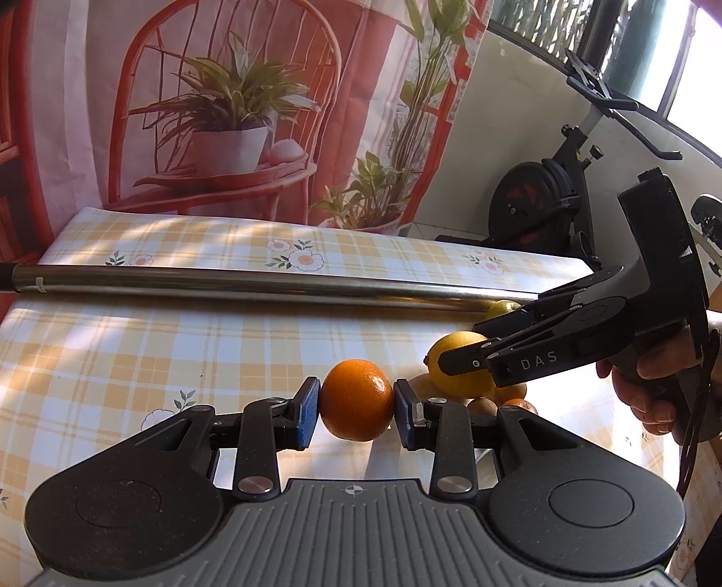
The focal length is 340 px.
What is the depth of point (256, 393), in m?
0.235
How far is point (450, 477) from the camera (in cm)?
6.3
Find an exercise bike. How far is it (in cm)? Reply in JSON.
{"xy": [540, 211], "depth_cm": 112.0}
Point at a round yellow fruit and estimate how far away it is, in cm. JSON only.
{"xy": [474, 384], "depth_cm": 24.0}
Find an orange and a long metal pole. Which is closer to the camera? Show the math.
Orange: pixel (357, 394), depth ≈ 13.6 cm
Long metal pole: pixel (159, 282), depth ≈ 25.9 cm
Compare the depths: 13.6 < 25.9
Answer: orange
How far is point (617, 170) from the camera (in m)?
0.982
